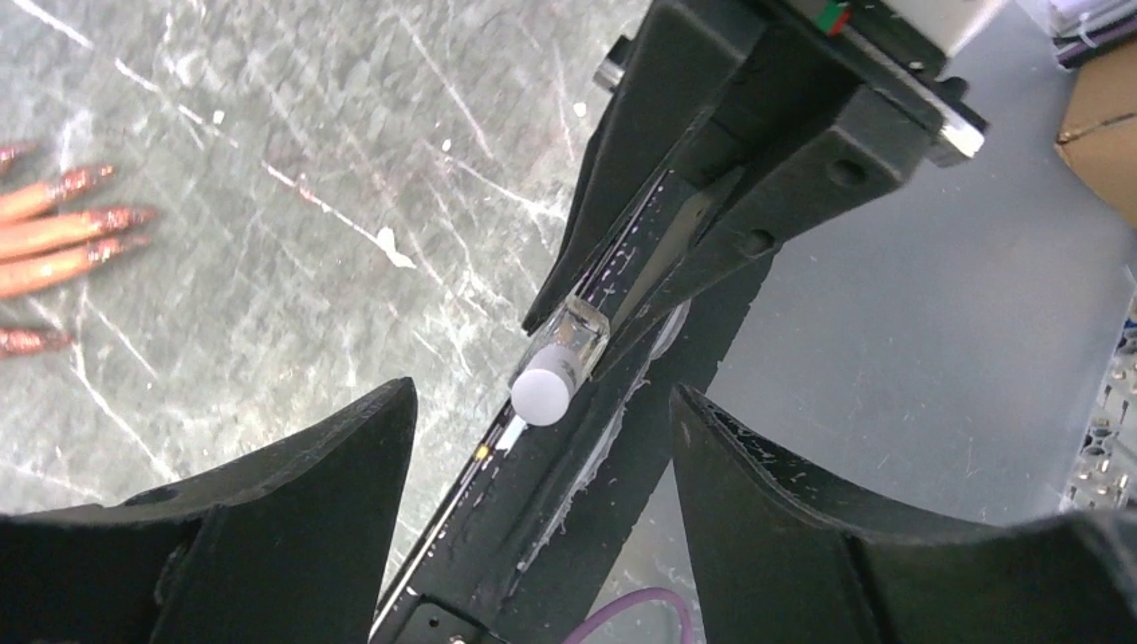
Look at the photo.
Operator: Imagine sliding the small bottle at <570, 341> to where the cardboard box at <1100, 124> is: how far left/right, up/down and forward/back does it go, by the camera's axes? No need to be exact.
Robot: 51 cm right, 20 cm up, 38 cm forward.
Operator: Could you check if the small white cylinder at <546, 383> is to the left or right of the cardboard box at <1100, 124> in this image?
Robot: Left.
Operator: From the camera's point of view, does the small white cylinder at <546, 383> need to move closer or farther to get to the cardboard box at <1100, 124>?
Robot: Farther.
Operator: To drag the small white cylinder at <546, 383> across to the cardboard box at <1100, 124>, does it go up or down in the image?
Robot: Up.
